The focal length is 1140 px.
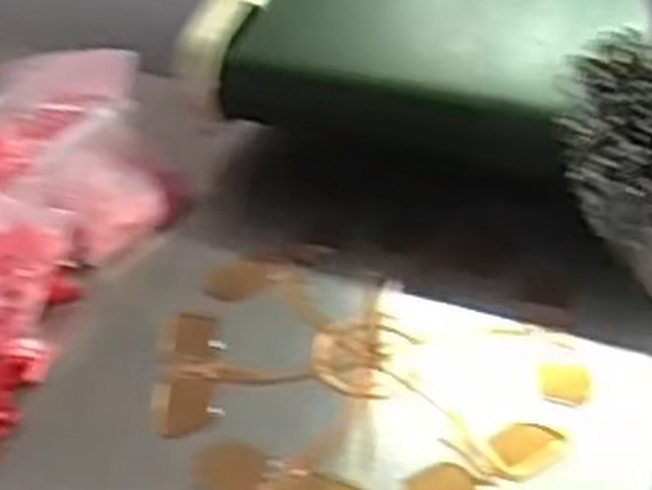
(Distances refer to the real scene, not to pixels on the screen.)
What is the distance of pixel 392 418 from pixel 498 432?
3.00 inches

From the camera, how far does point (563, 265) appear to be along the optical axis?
889 millimetres

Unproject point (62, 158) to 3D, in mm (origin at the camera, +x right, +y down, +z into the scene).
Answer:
(-228, -74, 1016)

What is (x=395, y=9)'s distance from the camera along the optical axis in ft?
3.256

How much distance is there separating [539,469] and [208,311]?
296mm

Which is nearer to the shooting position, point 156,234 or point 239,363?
point 239,363

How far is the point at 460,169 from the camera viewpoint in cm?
94.7

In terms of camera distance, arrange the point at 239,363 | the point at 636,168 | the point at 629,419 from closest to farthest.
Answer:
the point at 636,168, the point at 629,419, the point at 239,363

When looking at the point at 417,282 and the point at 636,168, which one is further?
the point at 417,282

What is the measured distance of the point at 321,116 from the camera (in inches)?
39.16

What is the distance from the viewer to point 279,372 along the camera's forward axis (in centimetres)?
85.0

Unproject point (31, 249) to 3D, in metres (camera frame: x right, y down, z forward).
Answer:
(-0.233, 0.004, 0.922)

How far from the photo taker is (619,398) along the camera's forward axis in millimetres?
783

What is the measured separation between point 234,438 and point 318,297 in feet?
0.487

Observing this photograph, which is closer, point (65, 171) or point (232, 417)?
point (232, 417)

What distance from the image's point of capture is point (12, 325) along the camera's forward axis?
0.894 meters

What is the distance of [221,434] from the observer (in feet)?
2.642

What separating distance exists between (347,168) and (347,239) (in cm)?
6.1

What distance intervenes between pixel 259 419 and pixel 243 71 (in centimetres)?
32.9

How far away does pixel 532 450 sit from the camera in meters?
0.772

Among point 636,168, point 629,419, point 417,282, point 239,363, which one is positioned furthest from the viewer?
point 417,282

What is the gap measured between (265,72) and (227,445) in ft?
1.167

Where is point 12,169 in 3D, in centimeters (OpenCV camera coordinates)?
(-26.7, -6.3, 99.8)
